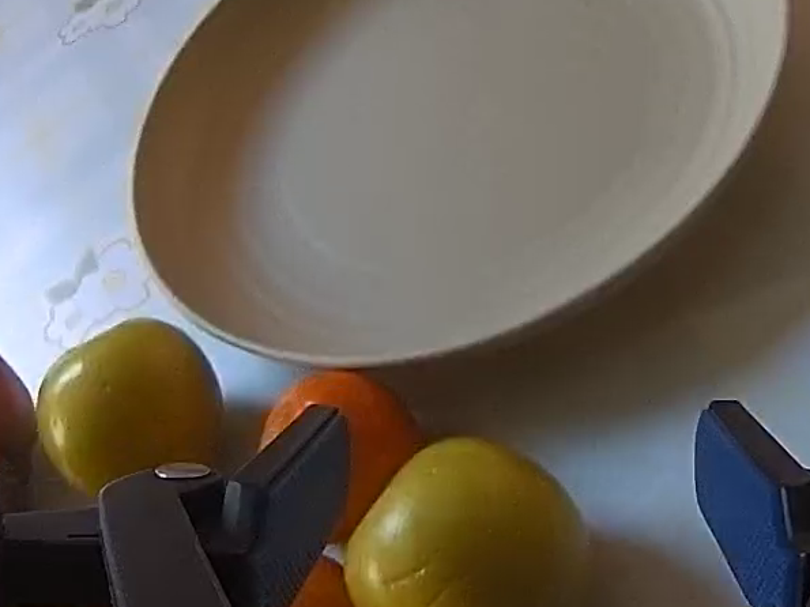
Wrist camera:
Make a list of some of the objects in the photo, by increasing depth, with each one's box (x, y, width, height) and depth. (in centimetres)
- orange fruit: [260, 370, 165, 173]; 20.7 cm
- yellow fruit: [37, 318, 185, 177]; 22.3 cm

